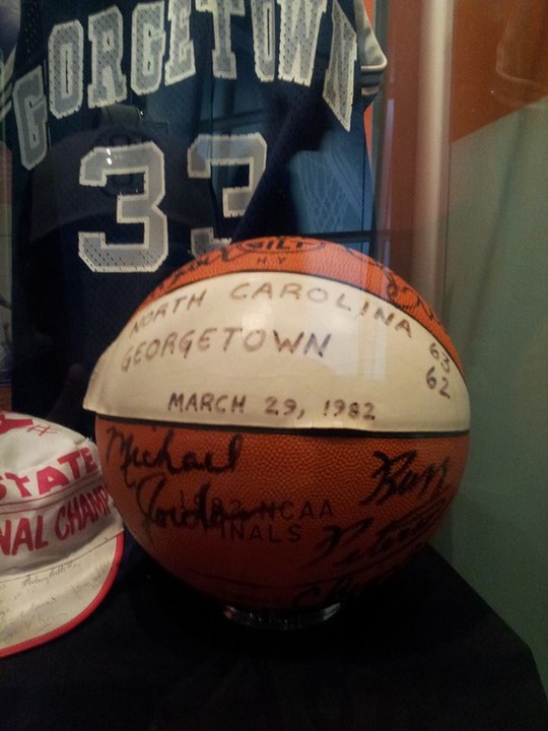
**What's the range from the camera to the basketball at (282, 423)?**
That's 18.3 in.

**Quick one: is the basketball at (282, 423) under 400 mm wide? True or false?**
true

